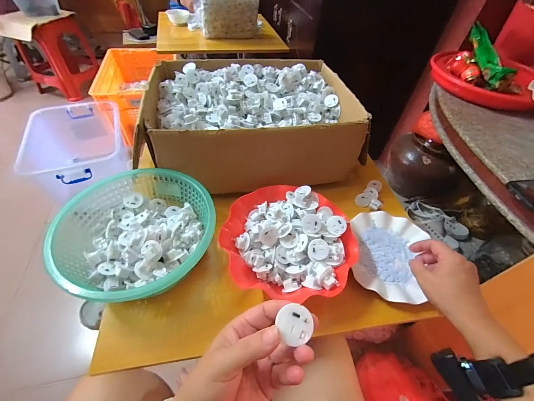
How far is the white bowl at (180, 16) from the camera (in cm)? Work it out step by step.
Opposite edges: (166, 14), (191, 14)
True span ≈ 13.0 cm
Span in the image = 191 - 166 = 25 px
Focal length ≈ 250 px
Depth = focal length * true span / span in the image = 250 * 13.0 / 25 = 130.0 cm
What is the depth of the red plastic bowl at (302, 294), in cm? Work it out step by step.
Opposite edges: (218, 244), (357, 244)
True span ≈ 24.4 cm
Span in the image = 357 - 218 = 139 px
Depth = focal length * true span / span in the image = 250 * 24.4 / 139 = 43.9 cm
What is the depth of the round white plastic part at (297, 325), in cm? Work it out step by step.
Opposite edges: (294, 302), (294, 347)
True span ≈ 3.8 cm
Span in the image = 347 - 302 = 45 px
Depth = focal length * true span / span in the image = 250 * 3.8 / 45 = 21.1 cm
